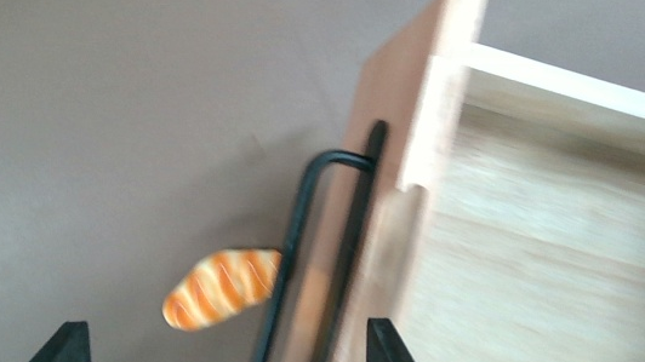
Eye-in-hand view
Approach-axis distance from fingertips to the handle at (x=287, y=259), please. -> about 8.3 centimeters
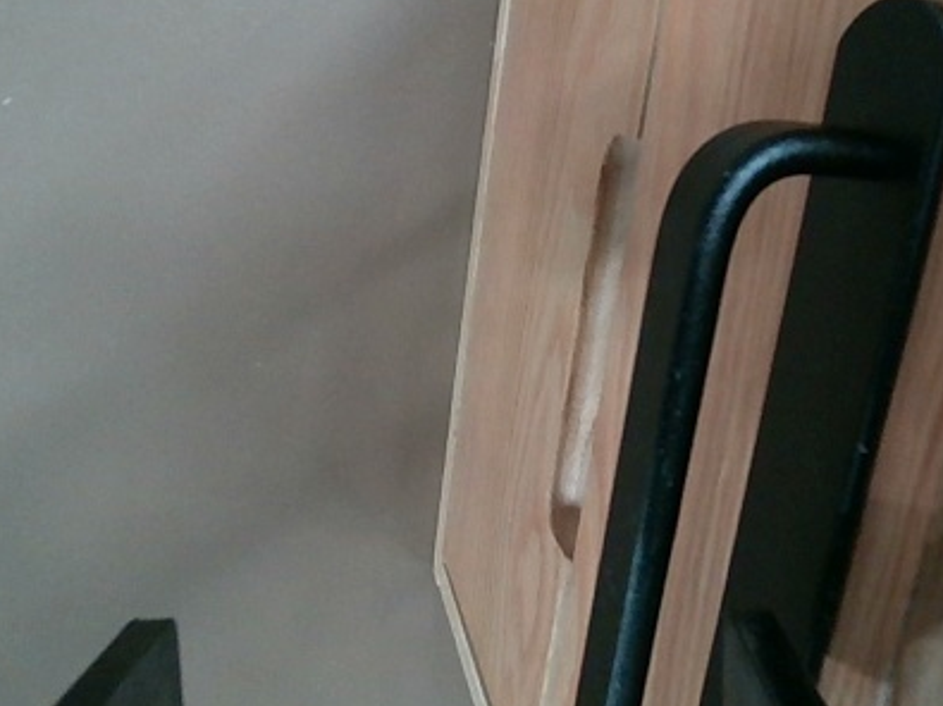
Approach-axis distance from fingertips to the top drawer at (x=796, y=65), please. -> about 2.3 centimeters
